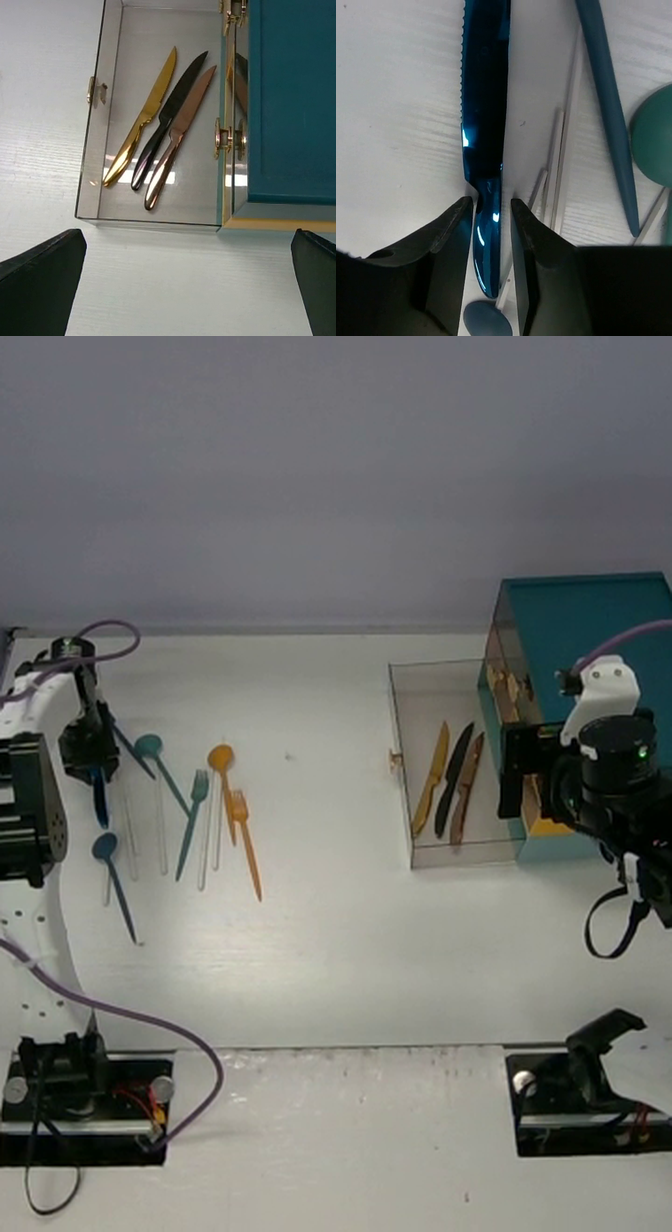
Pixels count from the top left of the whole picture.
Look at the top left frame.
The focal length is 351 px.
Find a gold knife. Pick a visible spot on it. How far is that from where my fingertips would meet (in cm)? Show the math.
Where the fingertips would meet: pixel (185, 237), depth ~ 14.9 cm
Gold knife: pixel (140, 123), depth ~ 46.1 cm
Ahead = object depth - fingertip depth = 46.1 - 14.9 = 31.2 cm
Right of the fingertips ~ -6.0 cm
Down from the fingertips ~ -10.6 cm
Distance = sqrt(ahead**2 + right**2 + down**2) = sqrt(31.2**2 + (-6.0)**2 + (-10.6)**2) = 33.5 cm
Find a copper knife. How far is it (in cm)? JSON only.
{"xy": [182, 128], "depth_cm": 45.7}
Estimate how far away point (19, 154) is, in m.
0.453
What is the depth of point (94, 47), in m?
0.487
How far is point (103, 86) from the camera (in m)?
0.438
